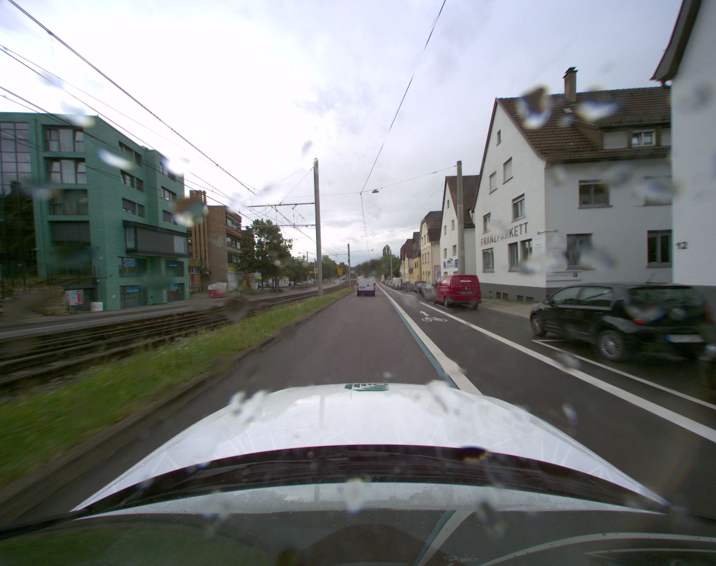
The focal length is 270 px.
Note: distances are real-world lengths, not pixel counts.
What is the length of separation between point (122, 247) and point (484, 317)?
3444 cm

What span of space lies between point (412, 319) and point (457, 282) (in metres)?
5.61

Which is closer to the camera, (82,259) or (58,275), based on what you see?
(58,275)

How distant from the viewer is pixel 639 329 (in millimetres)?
4739

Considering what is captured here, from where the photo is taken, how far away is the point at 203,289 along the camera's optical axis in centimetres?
4816

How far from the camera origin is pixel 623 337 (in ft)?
16.2

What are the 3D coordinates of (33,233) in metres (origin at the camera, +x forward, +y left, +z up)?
(28.82, 35.51, 5.08)

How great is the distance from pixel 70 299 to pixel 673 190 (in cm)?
3155

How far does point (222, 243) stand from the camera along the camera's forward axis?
48.6 metres

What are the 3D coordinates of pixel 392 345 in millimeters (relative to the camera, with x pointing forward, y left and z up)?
(6576, -721, -1549)

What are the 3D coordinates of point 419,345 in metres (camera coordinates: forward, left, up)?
(6.53, -1.38, -1.55)

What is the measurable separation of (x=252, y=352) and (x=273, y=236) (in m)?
50.7

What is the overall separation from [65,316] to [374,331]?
73.4 ft

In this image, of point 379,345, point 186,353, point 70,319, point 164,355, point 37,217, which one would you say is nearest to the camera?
point 186,353

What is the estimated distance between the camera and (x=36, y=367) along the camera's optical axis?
213 inches

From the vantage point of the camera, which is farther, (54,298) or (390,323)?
(54,298)

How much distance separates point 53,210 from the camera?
82.2ft

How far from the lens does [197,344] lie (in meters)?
5.37

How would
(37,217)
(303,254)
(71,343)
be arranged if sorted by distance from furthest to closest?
(303,254) > (37,217) > (71,343)

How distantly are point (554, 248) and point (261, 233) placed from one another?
159 feet

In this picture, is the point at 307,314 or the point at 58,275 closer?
the point at 307,314

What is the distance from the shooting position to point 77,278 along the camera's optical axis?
24.0 m

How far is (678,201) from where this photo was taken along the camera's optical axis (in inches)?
312
